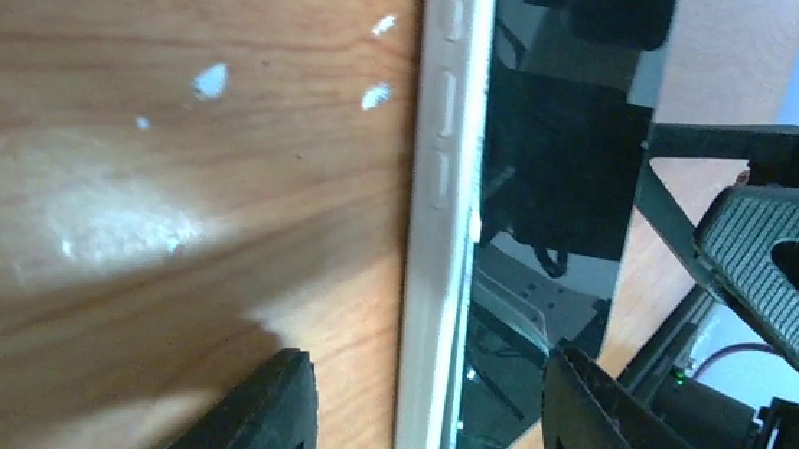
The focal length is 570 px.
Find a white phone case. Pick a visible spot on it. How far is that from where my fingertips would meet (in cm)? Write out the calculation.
Where the fingertips would meet: pixel (430, 383), depth ≈ 9.5 cm
White phone case: pixel (430, 263), depth ≈ 10.8 cm
Forward = object depth − fingertip depth = 10.8 − 9.5 = 1.3 cm
Right of the fingertips ≈ 0.0 cm
Down from the fingertips ≈ -1.8 cm
Distance = √(forward² + right² + down²) = √(1.3² + 0.0² + (-1.8)²) = 2.2 cm
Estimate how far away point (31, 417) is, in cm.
6.4
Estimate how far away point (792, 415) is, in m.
0.36
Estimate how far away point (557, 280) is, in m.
0.12
